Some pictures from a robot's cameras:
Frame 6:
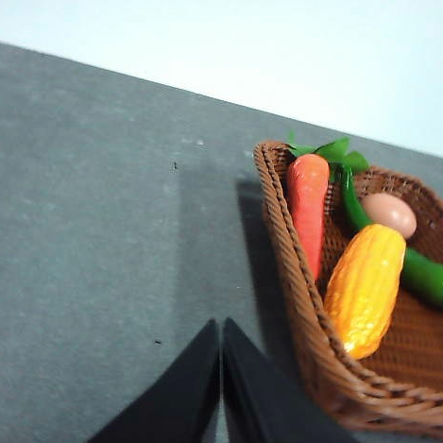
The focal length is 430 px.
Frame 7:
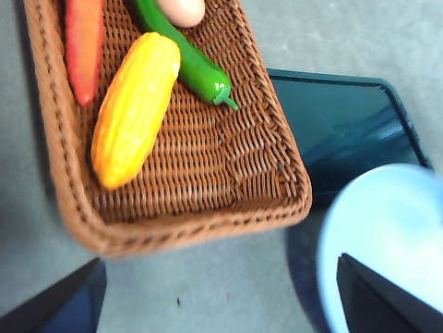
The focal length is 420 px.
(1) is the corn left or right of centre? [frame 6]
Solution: Right.
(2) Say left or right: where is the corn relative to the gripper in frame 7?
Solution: Left.
